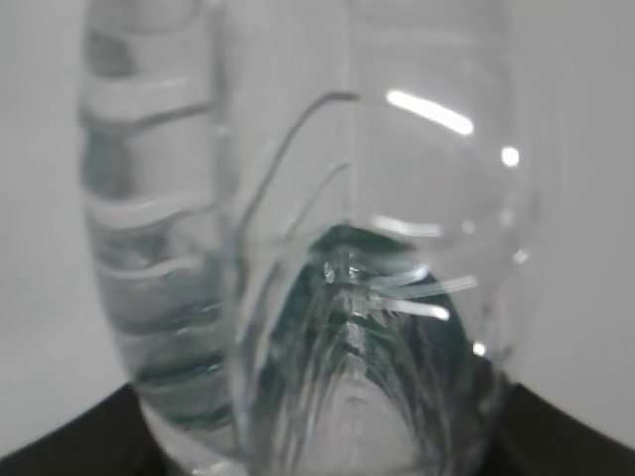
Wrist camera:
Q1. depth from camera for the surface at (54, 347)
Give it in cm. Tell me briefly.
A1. I'd estimate 19.5cm.

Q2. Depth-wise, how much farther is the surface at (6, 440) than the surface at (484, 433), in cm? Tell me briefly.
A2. Around 10.2cm deeper.

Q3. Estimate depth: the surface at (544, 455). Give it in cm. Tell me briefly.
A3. Depth: 6.2cm.

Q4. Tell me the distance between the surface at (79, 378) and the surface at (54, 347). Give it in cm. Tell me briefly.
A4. About 2.1cm apart.

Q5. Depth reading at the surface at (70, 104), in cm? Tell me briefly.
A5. It's roughly 20.3cm from the lens.

